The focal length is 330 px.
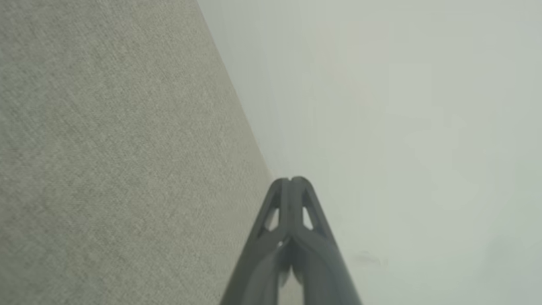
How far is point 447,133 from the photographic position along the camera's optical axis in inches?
25.27

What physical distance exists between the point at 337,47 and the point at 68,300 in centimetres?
54.8

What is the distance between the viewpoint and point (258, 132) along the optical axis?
0.719 metres

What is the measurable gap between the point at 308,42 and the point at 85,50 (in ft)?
1.486

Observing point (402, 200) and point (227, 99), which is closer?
point (227, 99)

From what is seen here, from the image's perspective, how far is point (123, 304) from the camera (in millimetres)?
191

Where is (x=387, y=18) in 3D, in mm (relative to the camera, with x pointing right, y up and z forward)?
(198, 230, 549)

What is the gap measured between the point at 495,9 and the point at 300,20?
0.326 meters

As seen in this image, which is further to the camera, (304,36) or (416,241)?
(416,241)

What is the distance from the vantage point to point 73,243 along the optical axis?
17.1 cm

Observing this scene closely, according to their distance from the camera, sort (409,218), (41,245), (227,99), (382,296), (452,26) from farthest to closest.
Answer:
(382,296), (409,218), (452,26), (227,99), (41,245)

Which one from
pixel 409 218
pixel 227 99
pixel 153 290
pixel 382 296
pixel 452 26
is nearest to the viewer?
pixel 153 290

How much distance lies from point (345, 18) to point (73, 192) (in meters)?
0.516

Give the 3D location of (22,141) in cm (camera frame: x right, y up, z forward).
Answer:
(-11.4, 0.5, 15.8)

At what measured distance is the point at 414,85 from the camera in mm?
603

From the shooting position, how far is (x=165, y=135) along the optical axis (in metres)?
0.260

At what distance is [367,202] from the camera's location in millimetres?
778

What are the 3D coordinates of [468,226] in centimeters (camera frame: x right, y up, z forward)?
(49.1, -18.4, 76.3)

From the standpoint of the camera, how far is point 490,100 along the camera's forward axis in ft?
1.930

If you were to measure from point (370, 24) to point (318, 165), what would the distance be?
0.318 meters

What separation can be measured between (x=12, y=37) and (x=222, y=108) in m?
0.217

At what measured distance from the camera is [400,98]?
62.1 cm

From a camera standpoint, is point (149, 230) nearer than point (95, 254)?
No
